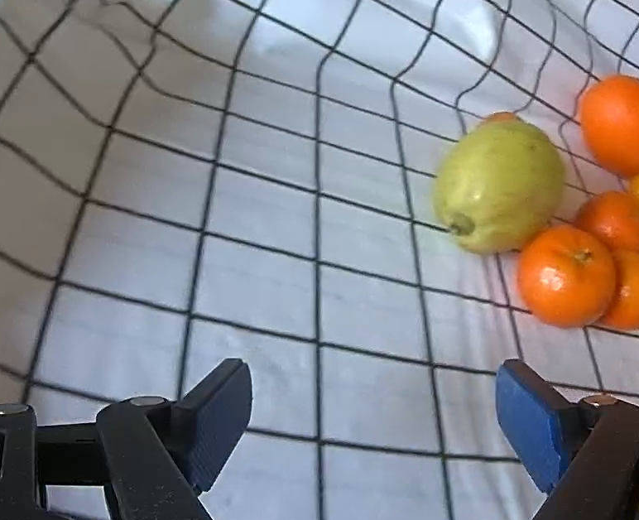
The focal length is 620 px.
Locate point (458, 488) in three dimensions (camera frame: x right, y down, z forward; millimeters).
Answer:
(48, 81, 205)

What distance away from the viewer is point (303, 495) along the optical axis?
18.3 centimetres

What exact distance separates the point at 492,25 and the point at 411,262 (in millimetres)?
177

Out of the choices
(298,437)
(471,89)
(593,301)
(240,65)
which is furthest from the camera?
(471,89)

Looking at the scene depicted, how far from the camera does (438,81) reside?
35.8 centimetres

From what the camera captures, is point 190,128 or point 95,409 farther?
point 190,128

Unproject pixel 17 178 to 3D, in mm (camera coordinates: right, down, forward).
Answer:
(-107, -27, 199)

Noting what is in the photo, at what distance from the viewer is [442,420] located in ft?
0.727

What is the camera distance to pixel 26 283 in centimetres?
18.8

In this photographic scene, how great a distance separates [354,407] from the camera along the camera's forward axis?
0.211 meters

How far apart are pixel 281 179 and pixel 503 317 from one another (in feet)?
0.382

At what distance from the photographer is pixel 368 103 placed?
1.101 ft

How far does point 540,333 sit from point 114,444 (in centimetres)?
22.9

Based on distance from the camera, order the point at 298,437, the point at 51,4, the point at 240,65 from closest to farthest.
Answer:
1. the point at 298,437
2. the point at 51,4
3. the point at 240,65

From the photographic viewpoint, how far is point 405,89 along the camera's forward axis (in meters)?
0.357

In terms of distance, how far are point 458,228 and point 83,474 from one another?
207 mm

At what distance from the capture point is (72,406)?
0.566 feet

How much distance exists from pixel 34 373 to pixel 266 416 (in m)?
0.075

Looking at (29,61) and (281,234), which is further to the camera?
(281,234)

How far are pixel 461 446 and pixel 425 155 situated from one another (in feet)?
0.545

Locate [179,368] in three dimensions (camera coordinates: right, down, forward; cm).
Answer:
(-4.6, 3.5, 19.6)

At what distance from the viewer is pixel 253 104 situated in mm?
296

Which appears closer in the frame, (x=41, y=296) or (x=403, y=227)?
(x=41, y=296)
